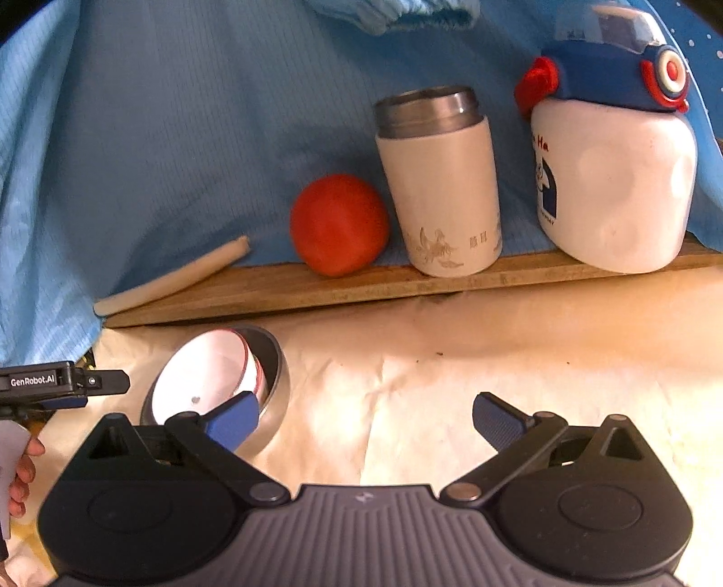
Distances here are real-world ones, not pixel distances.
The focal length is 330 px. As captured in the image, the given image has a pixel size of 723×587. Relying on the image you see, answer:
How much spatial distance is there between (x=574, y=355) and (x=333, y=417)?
0.175 metres

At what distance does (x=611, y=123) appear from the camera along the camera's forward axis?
4.26 inches

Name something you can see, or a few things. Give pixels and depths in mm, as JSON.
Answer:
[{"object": "metal bowl", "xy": [274, 375], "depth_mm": 207}, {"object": "white bowl", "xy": [204, 379], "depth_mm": 233}, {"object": "blue-capped bottle", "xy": [615, 181], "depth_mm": 125}]

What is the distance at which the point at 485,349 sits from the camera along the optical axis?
231mm

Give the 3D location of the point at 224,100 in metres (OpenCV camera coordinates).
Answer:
(-0.117, -0.178, 0.218)

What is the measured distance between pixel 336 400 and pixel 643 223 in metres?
0.229

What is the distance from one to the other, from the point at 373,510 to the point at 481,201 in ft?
0.545

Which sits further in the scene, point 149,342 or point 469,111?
point 149,342

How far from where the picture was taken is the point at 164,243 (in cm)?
31.1

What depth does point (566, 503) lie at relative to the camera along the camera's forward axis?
0.046 metres

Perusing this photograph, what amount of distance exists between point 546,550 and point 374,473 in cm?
16.0

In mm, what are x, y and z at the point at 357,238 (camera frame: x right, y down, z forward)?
(-5, -48, 211)

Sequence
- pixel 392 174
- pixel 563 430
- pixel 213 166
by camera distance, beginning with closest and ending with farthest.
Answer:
1. pixel 563 430
2. pixel 392 174
3. pixel 213 166

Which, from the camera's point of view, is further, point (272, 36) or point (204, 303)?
point (204, 303)

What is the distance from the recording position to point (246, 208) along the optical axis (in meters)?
0.295

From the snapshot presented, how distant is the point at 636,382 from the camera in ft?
0.544

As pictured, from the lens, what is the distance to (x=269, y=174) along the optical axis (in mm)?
269

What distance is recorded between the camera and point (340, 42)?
151mm
